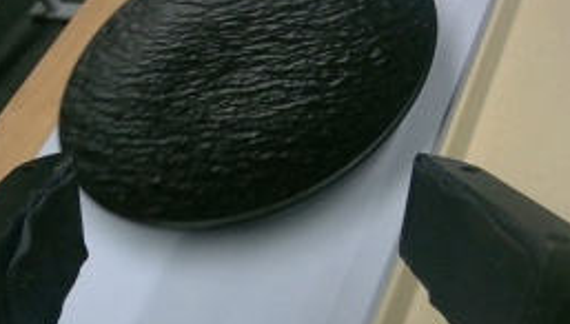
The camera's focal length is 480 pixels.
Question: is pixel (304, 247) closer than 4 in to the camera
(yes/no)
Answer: No.

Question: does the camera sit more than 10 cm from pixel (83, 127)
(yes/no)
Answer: Yes.

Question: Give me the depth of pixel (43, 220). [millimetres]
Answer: 81

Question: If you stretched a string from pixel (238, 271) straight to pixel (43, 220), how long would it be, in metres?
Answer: 0.145

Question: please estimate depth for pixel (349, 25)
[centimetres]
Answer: 27.5

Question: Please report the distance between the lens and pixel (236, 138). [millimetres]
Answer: 255

